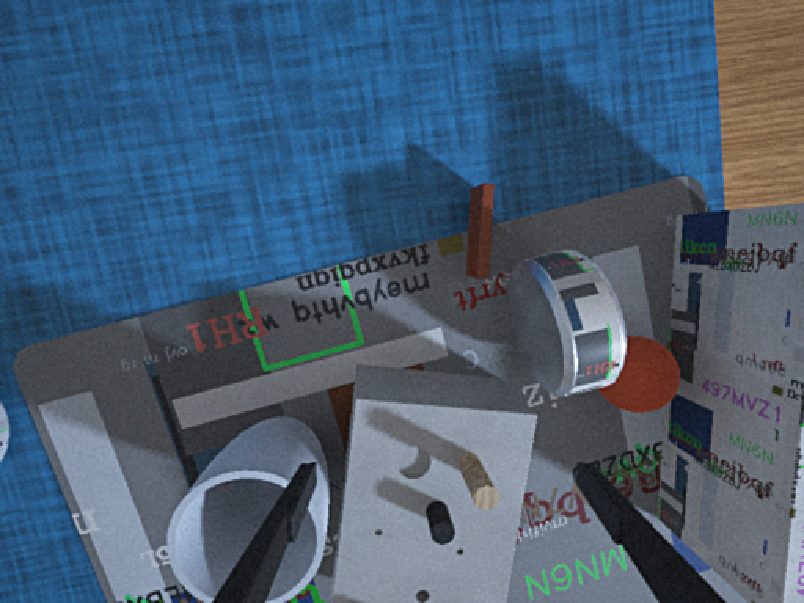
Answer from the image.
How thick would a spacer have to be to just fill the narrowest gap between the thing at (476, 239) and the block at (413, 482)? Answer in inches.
Approximately 3 inches

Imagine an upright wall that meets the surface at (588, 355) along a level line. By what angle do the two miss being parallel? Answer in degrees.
Approximately 78 deg

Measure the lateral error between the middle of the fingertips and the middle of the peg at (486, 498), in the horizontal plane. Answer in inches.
Approximately 2 inches

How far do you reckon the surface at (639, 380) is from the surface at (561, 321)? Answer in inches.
Approximately 3 inches

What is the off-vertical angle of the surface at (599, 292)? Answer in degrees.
Approximately 60 deg

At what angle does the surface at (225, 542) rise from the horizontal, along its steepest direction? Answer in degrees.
Approximately 87 deg

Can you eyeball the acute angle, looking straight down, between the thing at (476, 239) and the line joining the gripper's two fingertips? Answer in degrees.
Approximately 88 deg

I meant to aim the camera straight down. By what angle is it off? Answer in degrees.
Approximately 9 deg

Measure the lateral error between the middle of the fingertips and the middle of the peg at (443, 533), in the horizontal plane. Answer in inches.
Approximately 3 inches

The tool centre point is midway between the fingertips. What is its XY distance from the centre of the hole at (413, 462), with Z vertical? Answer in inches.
Approximately 2 inches

